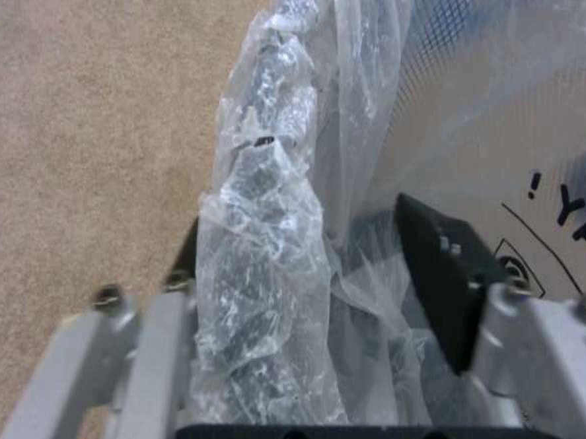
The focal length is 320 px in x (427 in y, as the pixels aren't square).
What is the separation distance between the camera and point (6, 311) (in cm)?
31.9

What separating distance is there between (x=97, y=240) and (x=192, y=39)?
21.0 cm

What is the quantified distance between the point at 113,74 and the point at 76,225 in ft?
0.470

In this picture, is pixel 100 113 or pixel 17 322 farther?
pixel 100 113

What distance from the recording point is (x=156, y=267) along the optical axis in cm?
33.2

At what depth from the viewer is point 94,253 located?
1.098 ft

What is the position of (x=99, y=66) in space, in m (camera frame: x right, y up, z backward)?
(-0.232, 0.138, -0.389)

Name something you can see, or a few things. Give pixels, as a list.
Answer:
- clear bag (444, 111)

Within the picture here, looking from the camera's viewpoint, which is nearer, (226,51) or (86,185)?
(86,185)

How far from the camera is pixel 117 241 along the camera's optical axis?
1.111ft

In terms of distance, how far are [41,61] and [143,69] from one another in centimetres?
12.2

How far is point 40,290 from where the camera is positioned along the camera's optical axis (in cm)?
32.4

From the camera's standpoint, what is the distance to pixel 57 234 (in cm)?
33.9

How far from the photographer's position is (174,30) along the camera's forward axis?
405mm

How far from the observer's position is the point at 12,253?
333 mm

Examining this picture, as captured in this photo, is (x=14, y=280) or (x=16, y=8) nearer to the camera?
(x=14, y=280)

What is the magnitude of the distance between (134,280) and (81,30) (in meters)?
0.255

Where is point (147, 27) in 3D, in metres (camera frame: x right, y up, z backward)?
(-0.181, 0.180, -0.404)
